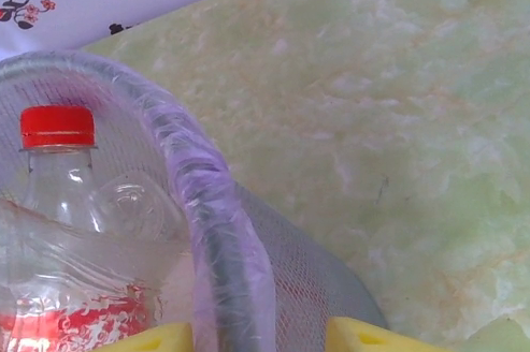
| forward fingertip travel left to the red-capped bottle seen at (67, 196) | 10 cm |
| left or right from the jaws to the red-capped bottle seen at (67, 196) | left |
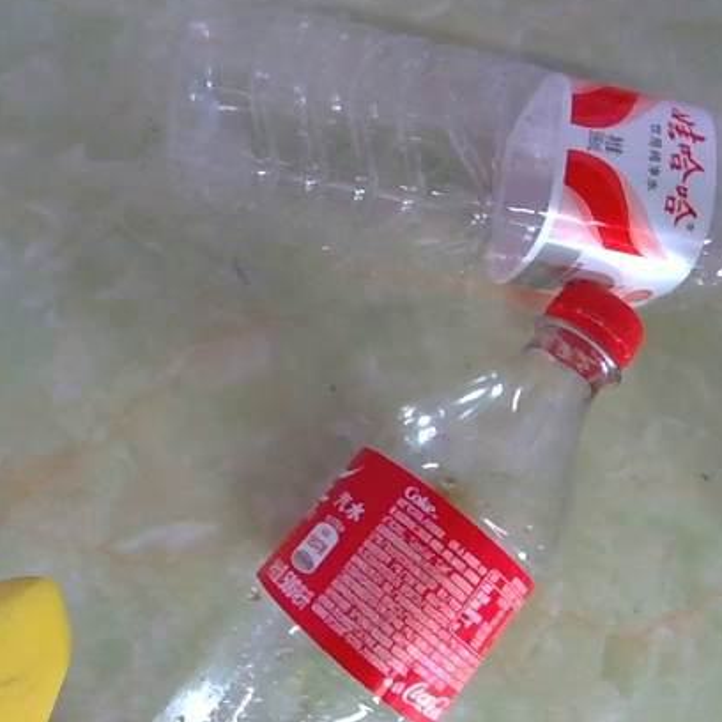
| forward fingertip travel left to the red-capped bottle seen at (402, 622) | 4 cm |
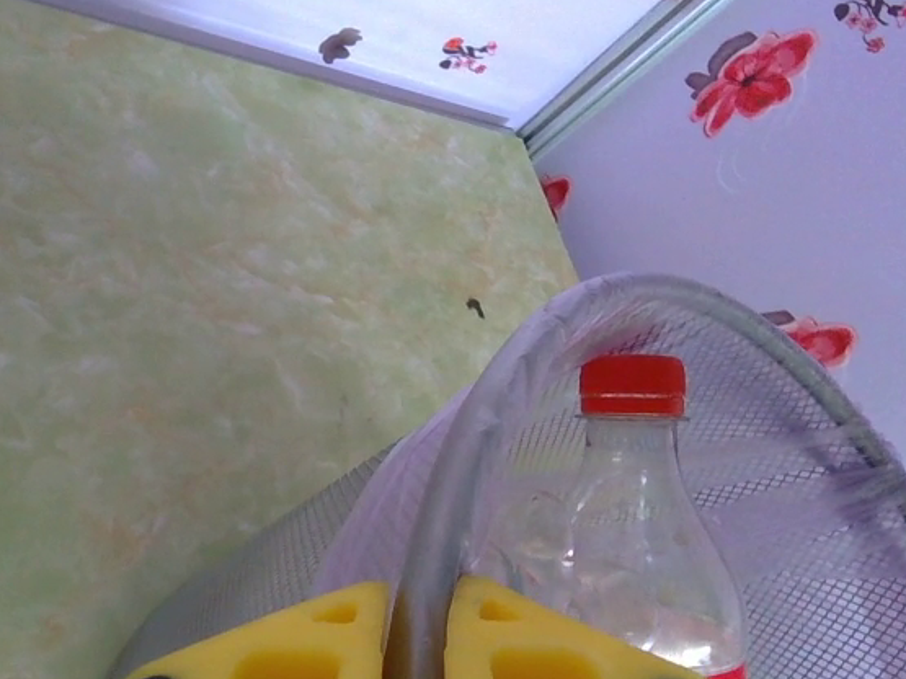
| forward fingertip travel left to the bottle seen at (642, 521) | 7 cm |
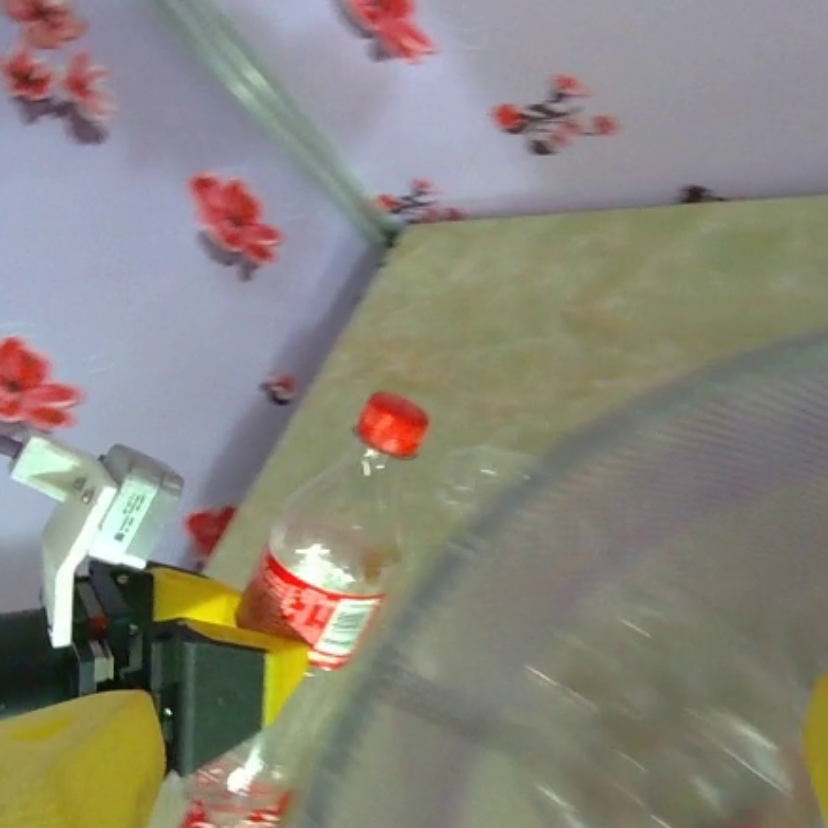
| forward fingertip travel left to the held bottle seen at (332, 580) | 20 cm |
